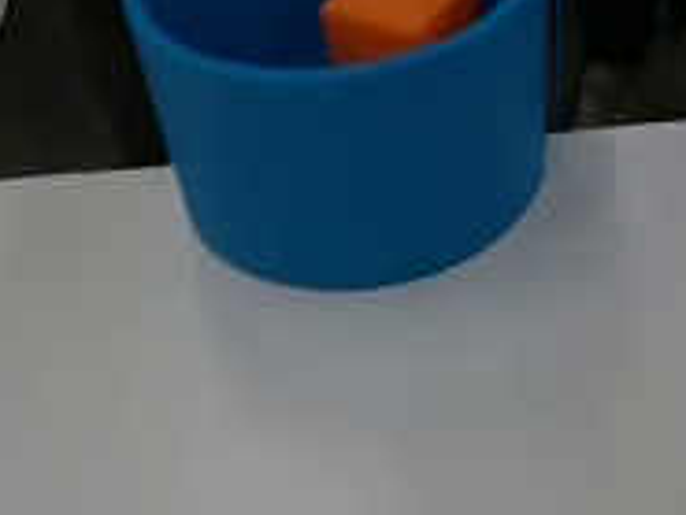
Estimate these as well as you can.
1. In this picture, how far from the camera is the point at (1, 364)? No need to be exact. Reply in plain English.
Its depth is about 0.45 m.
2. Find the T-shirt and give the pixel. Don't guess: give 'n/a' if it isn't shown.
n/a
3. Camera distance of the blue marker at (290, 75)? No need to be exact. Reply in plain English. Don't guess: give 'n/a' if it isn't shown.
n/a
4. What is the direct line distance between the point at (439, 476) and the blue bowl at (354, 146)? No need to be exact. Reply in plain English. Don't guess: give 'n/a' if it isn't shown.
The distance is about 0.12 m.
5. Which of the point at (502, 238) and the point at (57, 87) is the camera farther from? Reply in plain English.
The point at (57, 87) is further away.
